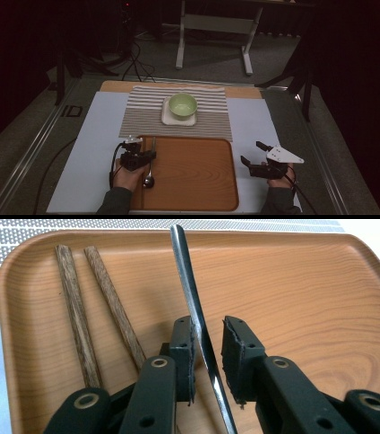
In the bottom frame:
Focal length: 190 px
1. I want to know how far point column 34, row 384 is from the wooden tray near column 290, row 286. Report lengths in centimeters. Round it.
20
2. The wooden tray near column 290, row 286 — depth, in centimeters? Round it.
18
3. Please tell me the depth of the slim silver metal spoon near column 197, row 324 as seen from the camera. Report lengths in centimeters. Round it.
9
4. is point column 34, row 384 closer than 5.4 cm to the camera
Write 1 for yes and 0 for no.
0
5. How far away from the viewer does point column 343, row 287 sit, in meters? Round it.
0.21
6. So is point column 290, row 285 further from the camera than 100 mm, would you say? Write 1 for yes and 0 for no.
1
